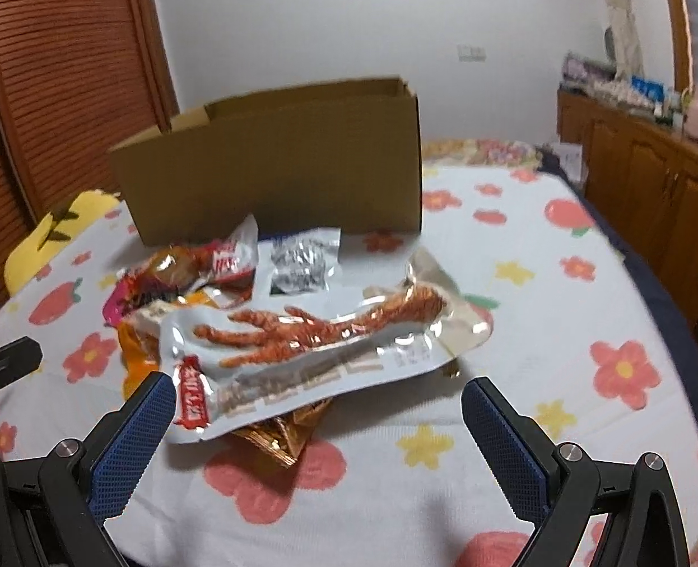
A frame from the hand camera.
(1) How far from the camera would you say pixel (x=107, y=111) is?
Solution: Approx. 81.8 cm.
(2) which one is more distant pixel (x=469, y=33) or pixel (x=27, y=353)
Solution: Pixel (x=469, y=33).
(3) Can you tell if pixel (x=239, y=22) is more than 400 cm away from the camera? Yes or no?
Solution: No.
